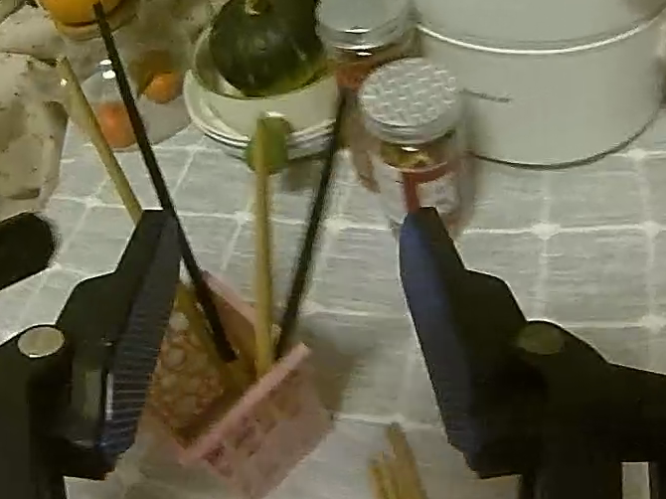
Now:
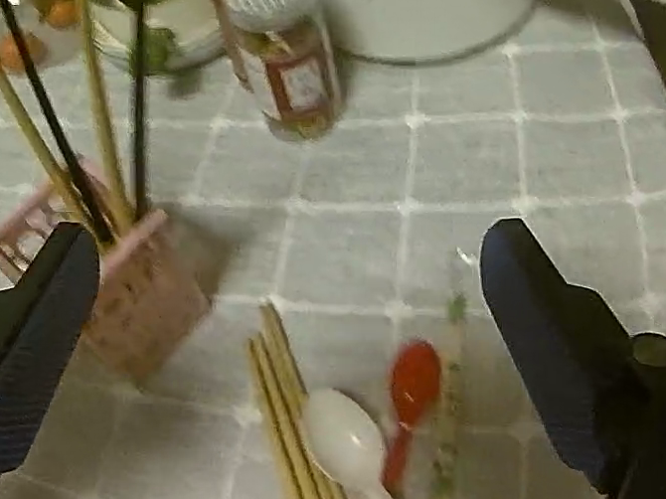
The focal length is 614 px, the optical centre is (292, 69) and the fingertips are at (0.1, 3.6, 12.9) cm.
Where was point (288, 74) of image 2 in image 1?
[425, 185]
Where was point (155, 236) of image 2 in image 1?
[294, 371]
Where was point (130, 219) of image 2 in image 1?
[271, 354]
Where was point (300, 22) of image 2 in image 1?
[443, 135]
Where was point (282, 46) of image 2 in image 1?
[422, 157]
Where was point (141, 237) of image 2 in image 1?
[281, 374]
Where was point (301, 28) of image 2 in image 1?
[442, 140]
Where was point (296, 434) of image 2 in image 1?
out of view
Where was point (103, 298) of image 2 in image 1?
[234, 430]
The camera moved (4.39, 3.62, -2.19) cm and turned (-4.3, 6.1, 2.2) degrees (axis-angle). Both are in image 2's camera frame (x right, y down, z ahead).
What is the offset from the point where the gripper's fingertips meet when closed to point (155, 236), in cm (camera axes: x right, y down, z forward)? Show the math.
Same point in image 1: (294, 371)
Lens distortion: too large to triangulate
Depth by eye ≈ 28.4 cm
Right of the camera ≈ -6.6 cm
Down from the camera ≈ 8.1 cm
From the fingertips = (right, down, depth) - fingertips = (-6.6, 8.1, 28.4) - (0.1, 3.6, 12.9) = (-6.7, 4.5, 15.5) cm
Between the fingers? no
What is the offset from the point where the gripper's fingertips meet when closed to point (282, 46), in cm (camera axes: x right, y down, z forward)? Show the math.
Same point in image 1: (422, 157)
Lens distortion: small
With the camera's turn undone = (422, 157) rotated by (4.3, -6.1, -2.2) degrees = (357, 106)
Shift in x = 357 - 282 = 75 px
Pixels from centre = 357 - 292 = 65 px
Depth = (focal length × move right - pixels from centre × move ahead) / shift = (614 × 4.39 - 65 × (-2.19)) / 75 = (2695.46 - (-142.35)) / 75 = 2837.81 / 75 = 37.8 cm
Right of the camera = (x - centre x) × depth / focal length = (282 - 292) × 37.8 / 614 = -0.6 cm
Down from the camera = (y - centre y) × depth / focal length = (46 - 69) × 37.8 / 614 = -1.4 cm
From the fingertips = (right, down, depth) - fingertips = (-0.6, -1.4, 37.8) - (0.1, 3.6, 12.9) = (-0.7, -5.0, 24.9) cm
Between the fingers? no
